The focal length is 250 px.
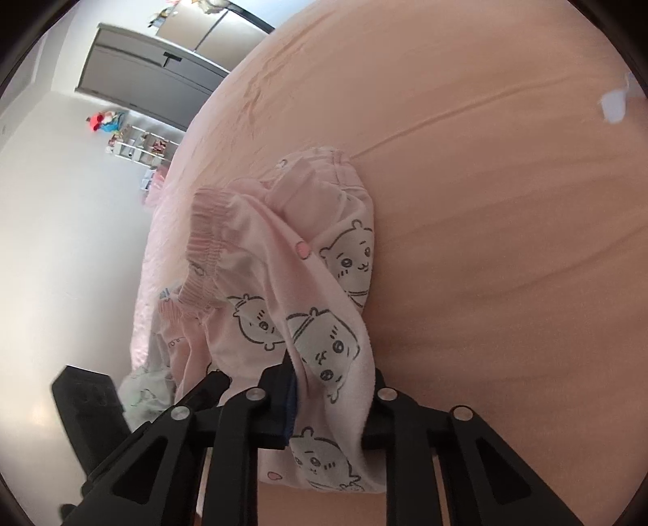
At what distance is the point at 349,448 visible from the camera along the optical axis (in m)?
0.068

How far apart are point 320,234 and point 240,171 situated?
0.171m

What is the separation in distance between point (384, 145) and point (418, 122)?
0.077ft

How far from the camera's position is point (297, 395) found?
86mm

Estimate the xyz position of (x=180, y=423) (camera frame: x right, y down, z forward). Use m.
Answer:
(-0.043, 0.042, 0.058)

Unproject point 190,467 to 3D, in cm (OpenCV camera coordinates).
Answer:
(-3.8, 5.2, 5.0)

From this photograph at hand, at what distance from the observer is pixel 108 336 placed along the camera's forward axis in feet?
4.562

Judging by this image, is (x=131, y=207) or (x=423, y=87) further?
(x=131, y=207)

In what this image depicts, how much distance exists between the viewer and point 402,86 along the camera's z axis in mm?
115

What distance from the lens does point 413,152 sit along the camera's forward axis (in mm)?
105

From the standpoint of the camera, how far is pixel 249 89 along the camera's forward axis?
0.340 meters

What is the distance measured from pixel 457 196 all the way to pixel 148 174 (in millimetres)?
2561

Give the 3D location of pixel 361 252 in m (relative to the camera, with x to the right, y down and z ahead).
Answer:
(0.018, -0.014, 0.117)

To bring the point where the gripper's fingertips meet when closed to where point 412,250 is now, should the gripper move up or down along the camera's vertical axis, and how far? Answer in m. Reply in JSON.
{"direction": "up", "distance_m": 0.050}

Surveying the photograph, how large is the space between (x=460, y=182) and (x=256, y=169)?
0.615 feet

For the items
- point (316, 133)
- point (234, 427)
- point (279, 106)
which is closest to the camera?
point (234, 427)

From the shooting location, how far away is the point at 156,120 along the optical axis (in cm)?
182.3

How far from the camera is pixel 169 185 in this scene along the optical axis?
698 millimetres

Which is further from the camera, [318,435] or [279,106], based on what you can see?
[279,106]

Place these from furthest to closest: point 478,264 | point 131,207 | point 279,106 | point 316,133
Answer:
point 131,207 > point 279,106 > point 316,133 > point 478,264

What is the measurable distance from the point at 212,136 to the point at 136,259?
6.100 ft

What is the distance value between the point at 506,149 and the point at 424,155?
40 mm

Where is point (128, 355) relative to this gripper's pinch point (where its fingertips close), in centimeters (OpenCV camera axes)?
(-153.0, 53.4, 135.8)

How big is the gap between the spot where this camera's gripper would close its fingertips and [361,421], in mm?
61

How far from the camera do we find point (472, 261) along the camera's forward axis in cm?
8.2

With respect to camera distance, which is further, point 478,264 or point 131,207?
point 131,207

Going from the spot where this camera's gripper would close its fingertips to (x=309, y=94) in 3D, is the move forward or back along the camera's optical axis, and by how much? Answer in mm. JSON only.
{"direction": "forward", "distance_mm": 56}
